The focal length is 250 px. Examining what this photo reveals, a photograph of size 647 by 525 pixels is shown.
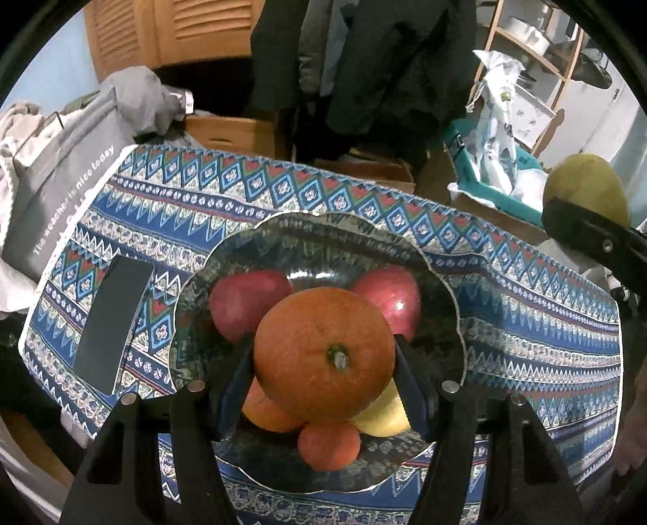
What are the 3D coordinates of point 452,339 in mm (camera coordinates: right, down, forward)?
(112, 58, 187)

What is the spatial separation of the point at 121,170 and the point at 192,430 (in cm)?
42.0

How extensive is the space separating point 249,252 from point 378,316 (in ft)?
0.569

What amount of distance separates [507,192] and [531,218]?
86 mm

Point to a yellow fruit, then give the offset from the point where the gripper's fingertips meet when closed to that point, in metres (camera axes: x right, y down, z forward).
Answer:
(384, 416), offset (0.043, 0.065, 0.016)

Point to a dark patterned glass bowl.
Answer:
[441,283]

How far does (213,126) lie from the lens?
2.052 ft

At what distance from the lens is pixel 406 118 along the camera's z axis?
47.3cm

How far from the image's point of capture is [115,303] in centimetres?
20.5

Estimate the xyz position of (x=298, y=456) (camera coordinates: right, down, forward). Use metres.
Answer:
(-0.020, 0.157, 0.168)

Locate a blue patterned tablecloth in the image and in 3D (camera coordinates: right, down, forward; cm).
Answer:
[526,323], at (27.8, 7.0, 24.7)

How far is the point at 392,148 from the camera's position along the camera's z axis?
69.6 centimetres

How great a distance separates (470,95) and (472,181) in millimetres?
190

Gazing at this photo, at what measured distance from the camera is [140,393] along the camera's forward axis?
0.173 m

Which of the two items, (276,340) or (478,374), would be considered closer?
(276,340)

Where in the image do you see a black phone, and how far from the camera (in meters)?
[113,319], 0.196 meters

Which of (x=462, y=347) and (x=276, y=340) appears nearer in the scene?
(x=276, y=340)

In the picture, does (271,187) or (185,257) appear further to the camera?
(271,187)

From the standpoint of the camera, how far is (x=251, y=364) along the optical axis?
3.69 inches

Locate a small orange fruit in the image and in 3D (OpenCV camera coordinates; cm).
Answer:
(330,446), at (0.6, 11.8, 13.7)

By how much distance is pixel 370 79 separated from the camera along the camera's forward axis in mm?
340

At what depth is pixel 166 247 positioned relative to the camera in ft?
0.823

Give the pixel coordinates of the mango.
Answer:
(586, 190)
